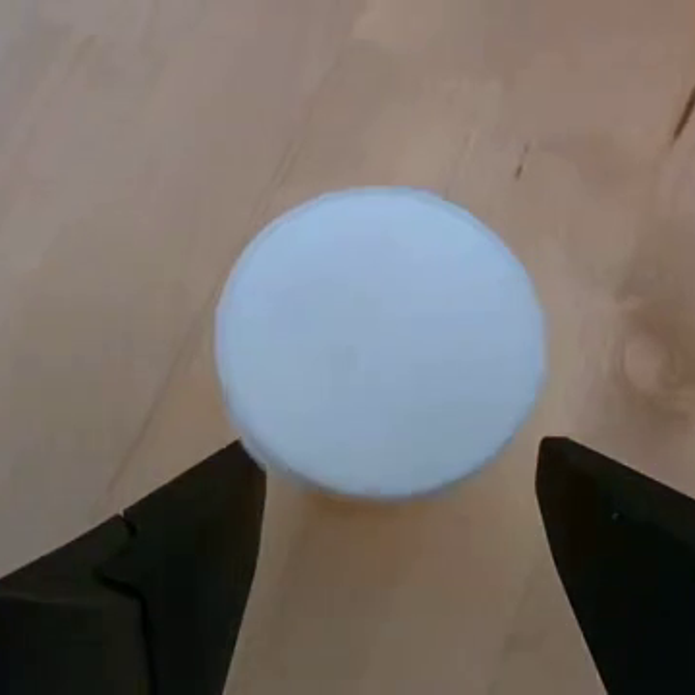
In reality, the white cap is 1.8 in wide.
